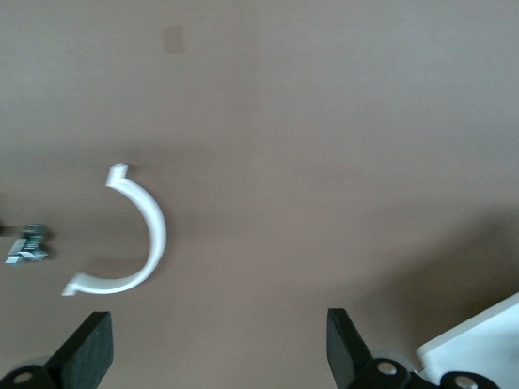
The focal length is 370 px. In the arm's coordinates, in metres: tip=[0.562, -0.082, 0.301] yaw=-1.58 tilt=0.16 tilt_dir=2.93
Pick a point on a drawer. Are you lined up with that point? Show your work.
Drawer: at (495, 335)
Going straight down, the gripper lands at: (243, 172)
Offset right in the picture ~ 0.247 m
Offset up in the picture ~ -0.135 m
Picture right, in the arm's axes = (cos(yaw), sin(yaw)) = (cos(-1.58), sin(-1.58)) = (-0.009, -1.000)
Picture up, in the arm's axes = (-sin(yaw), cos(yaw)) = (1.000, -0.009)
Move = offset right * picture right + offset up * picture up = 0.247 * (-0.009, -1.000) + (-0.135) * (1.000, -0.009) = (-0.137, -0.246) m
Target = tip + move = (0.562, -0.082) + (-0.137, -0.246) = (0.425, -0.328) m
Distance to move = sqrt((-0.137)**2 + (-0.246)**2) = 0.282 m
Lined up (within 0.02 m)? 0.282 >= 0.02, so no
